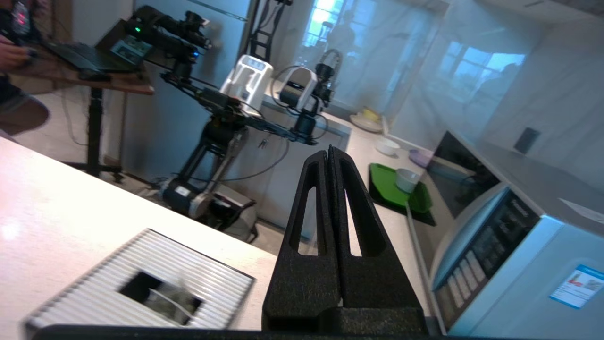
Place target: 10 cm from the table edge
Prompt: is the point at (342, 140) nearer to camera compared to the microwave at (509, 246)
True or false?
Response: false

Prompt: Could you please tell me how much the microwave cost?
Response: I'm afraid the photo can't tell me its price.

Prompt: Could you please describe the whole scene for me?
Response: A black gripper reaches over a light-coloured table or counter, where there is a striped box with a dark opening and a microwave on the right. Further along are a green tray and some bowls. In the background there is a robotic arm, a laptop on a desk and a tall glass panel.

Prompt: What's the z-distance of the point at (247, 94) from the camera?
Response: about 49.4 inches

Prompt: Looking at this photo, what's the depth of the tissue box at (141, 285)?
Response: about 10.5 inches

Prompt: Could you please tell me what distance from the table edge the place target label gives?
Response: 10 cm

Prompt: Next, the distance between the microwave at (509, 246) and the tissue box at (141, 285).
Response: about 18.5 inches

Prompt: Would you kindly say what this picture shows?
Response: The picture shows a gripper's view of a light-coloured work surface with a striped box and a microwave, with a robotic arm in the background.

